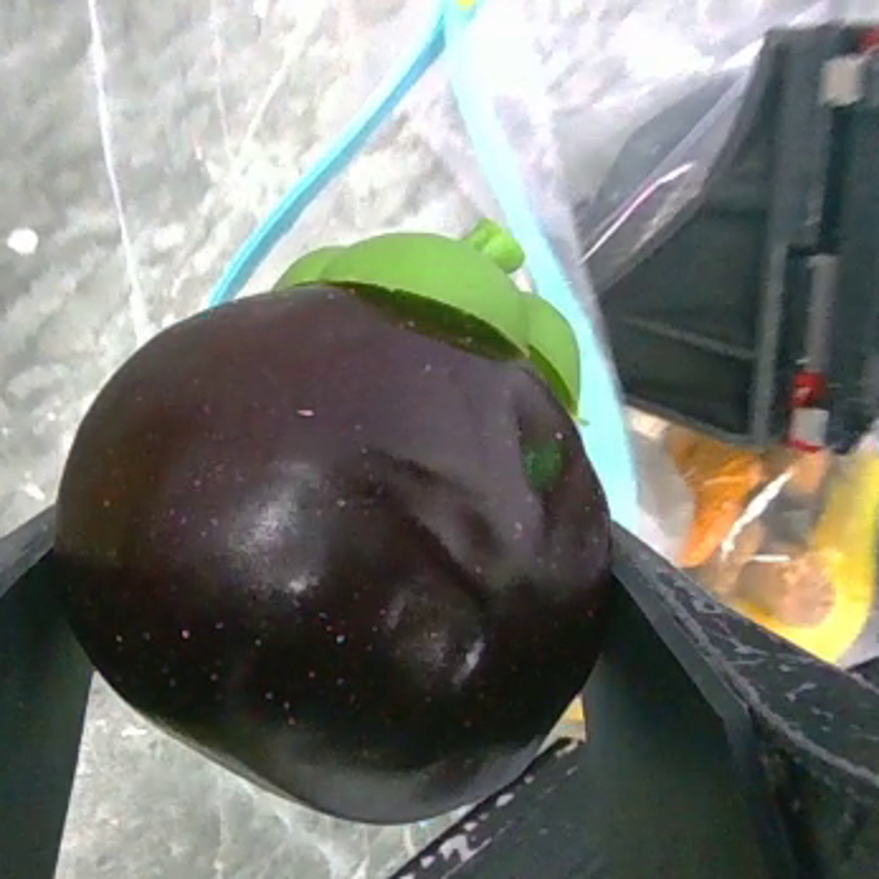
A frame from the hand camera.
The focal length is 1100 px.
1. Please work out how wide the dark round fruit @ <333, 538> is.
My estimate is 6.0 centimetres.
